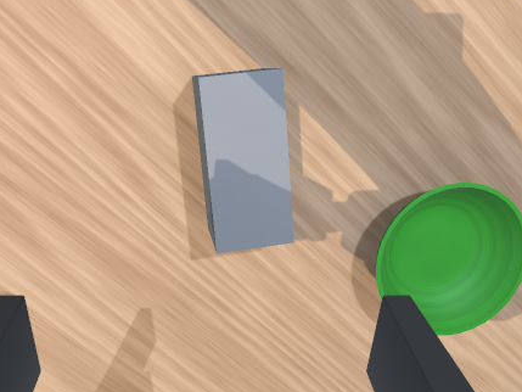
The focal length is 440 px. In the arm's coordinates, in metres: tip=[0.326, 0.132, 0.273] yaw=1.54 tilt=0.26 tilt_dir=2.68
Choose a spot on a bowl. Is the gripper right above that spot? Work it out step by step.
Bowl: at (455, 254)
Going straight down, the gripper lands at: (171, 165)
Offset right in the image ≈ 0.195 m
Offset up in the image ≈ -0.068 m
Image right, in the arm's axes = (cos(yaw), sin(yaw)) = (cos(1.54), sin(1.54)) = (0.031, 1.000)
Image up, in the arm's axes = (-sin(yaw), cos(yaw)) = (-1.000, 0.031)
Move = offset right × image right + offset up × image up = 0.195 × (0.031, 1.000) + (-0.068) × (-1.000, 0.031) = (0.074, 0.193) m
Goal = tip + move = (0.326, 0.132) + (0.074, 0.193) = (0.400, 0.325) m
Distance to move = √(0.074² + 0.193²) = 0.207 m
Lined up (within 0.02 m)? 0.207 ≥ 0.02, so no
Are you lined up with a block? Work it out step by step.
Block: at (245, 158)
Going straight down, the gripper lands at: (171, 165)
Offset right in the image ≈ 0.039 m
Offset up in the image ≈ 0.011 m
Image right, in the arm's axes = (cos(yaw), sin(yaw)) = (cos(1.54), sin(1.54)) = (0.031, 1.000)
Image up, in the arm's axes = (-sin(yaw), cos(yaw)) = (-1.000, 0.031)
Move = offset right × image right + offset up × image up = 0.039 × (0.031, 1.000) + 0.011 × (-1.000, 0.031) = (-0.010, 0.039) m
Goal = tip + move = (0.326, 0.132) + (-0.010, 0.039) = (0.316, 0.171) m
Distance to move = √((-0.010)² + 0.039²) = 0.040 m
Lined up (within 0.02 m)? 0.040 ≥ 0.02, so no
